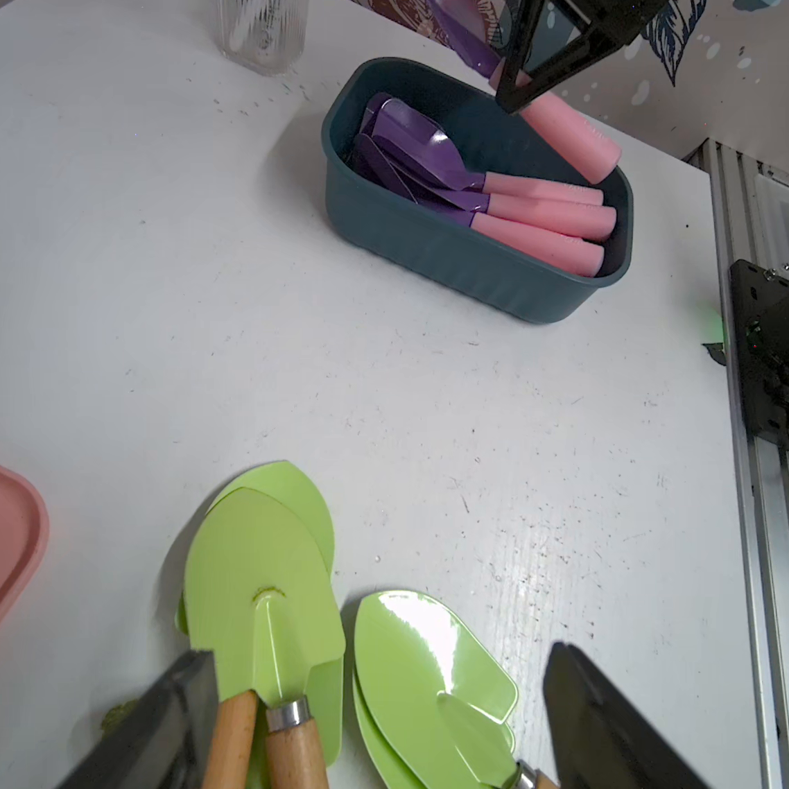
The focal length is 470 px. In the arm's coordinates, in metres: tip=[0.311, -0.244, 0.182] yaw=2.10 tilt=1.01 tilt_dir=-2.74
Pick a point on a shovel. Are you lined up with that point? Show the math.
Shovel: at (263, 614)
Where the gripper would land if it went straight down: (318, 681)
Error right in the picture ≈ -0.028 m
Error up in the picture ≈ 0.026 m
Picture right, in the arm's axes = (cos(yaw), sin(yaw)) = (cos(2.10), sin(2.10)) = (-0.505, 0.863)
Picture up, in the arm's axes = (-sin(yaw), cos(yaw)) = (-0.863, -0.505)
Move = error right · picture right + error up · picture up = -0.028 · (-0.505, 0.863) + 0.026 · (-0.863, -0.505) = (-0.008, -0.037) m
Goal = tip + move = (0.311, -0.244) + (-0.008, -0.037) = (0.303, -0.281) m
Distance to move = √((-0.008)² + (-0.037)²) = 0.038 m
Lined up (within 0.02 m)? 0.038 ≥ 0.02, so no
